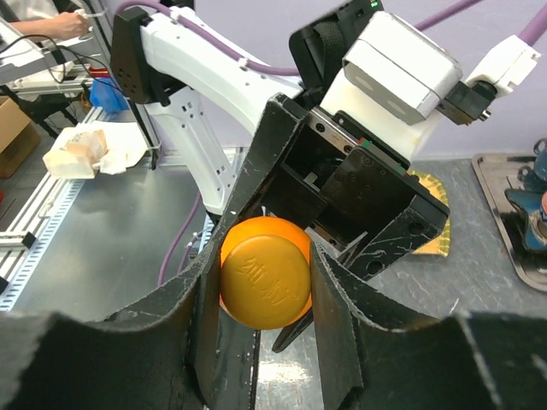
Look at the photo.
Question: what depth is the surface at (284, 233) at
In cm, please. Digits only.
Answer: 14.1

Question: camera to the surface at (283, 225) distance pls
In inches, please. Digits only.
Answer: 5.8

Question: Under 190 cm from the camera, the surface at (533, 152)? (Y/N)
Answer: Y

